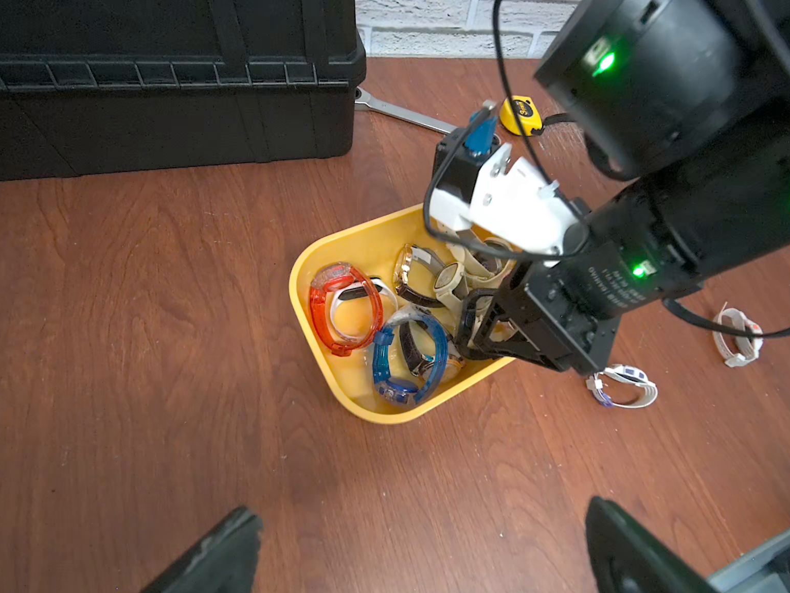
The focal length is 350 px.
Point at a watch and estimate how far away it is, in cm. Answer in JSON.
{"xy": [398, 391], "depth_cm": 30.1}
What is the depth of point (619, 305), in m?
0.19
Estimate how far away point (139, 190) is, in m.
0.36
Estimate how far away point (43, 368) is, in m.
0.28
